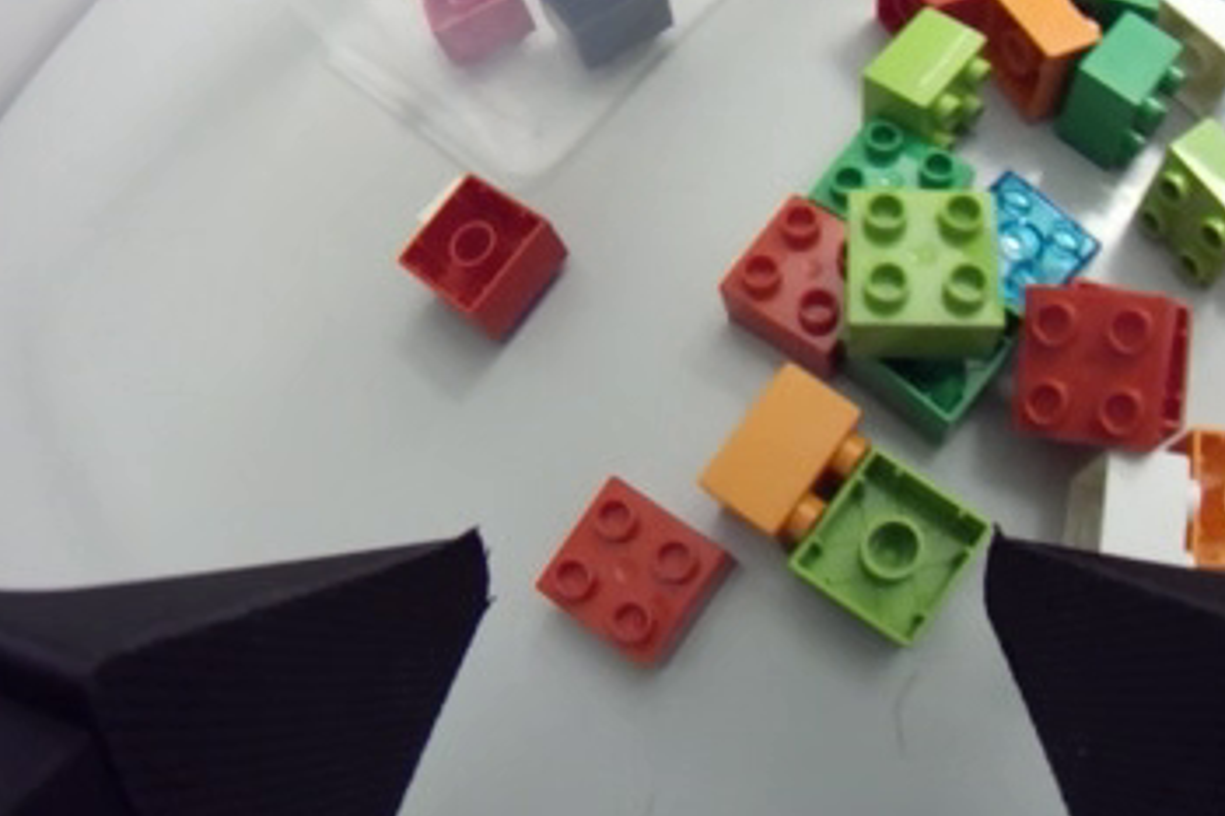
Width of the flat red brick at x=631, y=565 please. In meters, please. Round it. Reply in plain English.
The span of the flat red brick at x=631, y=565 from edge to edge is 0.03 meters.
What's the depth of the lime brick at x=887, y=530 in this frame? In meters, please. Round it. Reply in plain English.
Looking through the camera, the lime brick at x=887, y=530 is about 0.16 meters away.
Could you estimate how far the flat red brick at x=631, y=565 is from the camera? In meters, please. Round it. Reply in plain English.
In this image, the depth of the flat red brick at x=631, y=565 is roughly 0.17 meters.
